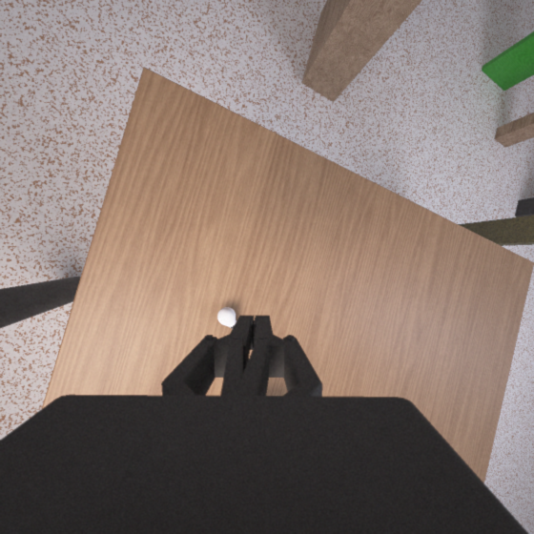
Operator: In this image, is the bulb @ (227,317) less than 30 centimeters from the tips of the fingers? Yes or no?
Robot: yes
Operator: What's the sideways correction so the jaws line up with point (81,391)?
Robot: left: 22.8 centimeters
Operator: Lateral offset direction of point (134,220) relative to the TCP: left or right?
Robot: left
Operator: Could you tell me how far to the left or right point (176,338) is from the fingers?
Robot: left: 12.0 centimeters
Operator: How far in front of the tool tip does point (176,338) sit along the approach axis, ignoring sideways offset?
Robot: about 13.3 centimeters
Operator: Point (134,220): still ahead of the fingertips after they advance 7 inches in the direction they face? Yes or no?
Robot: no
